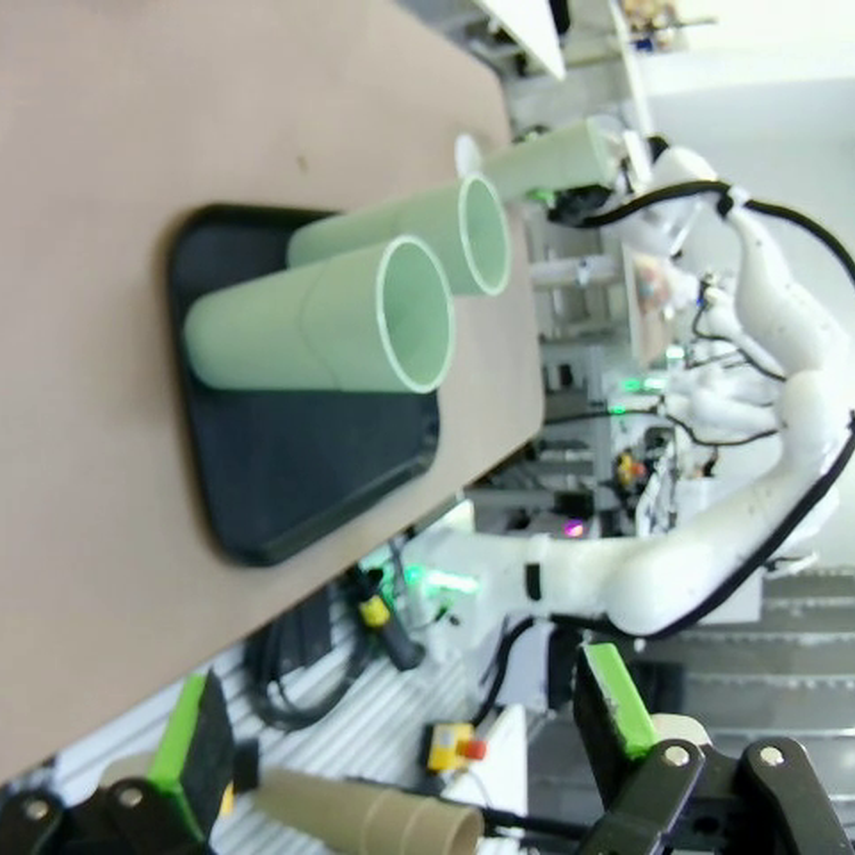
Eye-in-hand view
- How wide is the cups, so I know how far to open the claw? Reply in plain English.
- It's about 3.0 in across.
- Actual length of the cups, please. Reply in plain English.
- Approximately 6.8 in.
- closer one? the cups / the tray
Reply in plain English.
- Going with the cups.
